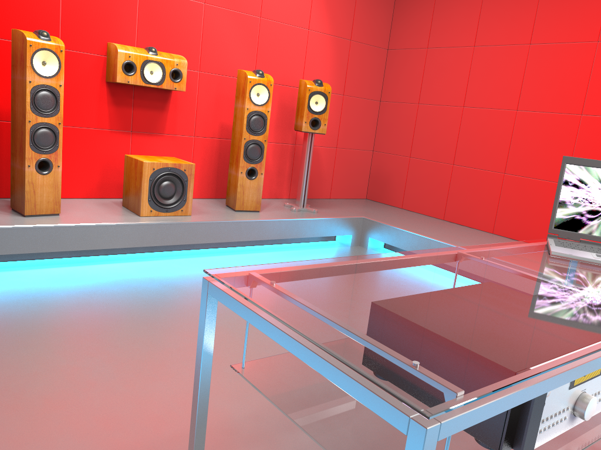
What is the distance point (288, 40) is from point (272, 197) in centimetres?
136

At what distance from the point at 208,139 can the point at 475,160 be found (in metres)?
2.23

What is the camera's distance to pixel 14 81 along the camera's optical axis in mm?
2951

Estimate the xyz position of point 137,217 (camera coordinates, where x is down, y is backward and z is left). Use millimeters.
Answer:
(-47, -3327, 1045)

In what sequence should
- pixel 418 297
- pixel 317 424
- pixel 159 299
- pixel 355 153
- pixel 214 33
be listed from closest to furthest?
pixel 317 424
pixel 418 297
pixel 159 299
pixel 214 33
pixel 355 153

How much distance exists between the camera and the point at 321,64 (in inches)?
185

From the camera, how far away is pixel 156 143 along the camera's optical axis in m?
3.95

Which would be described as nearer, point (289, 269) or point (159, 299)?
point (289, 269)

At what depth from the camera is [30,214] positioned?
3011 millimetres

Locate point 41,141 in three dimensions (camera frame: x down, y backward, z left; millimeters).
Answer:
(-476, -2961, 1471)

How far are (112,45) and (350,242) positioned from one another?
2.31m

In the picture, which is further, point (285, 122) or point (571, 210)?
point (285, 122)

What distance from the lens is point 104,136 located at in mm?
3704

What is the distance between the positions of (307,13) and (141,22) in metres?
1.49

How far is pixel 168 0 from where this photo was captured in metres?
3.75

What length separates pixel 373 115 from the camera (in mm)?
5221

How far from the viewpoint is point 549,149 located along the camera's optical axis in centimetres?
389

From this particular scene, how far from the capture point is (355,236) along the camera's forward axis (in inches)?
171

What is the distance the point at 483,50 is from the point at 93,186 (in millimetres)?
3263

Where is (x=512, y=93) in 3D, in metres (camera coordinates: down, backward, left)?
(-1.04, -4.11, -1.68)

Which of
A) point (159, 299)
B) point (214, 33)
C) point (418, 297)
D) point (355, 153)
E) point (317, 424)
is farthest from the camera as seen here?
point (355, 153)

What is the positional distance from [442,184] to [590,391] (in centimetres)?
382

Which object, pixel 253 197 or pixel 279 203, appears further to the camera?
pixel 279 203
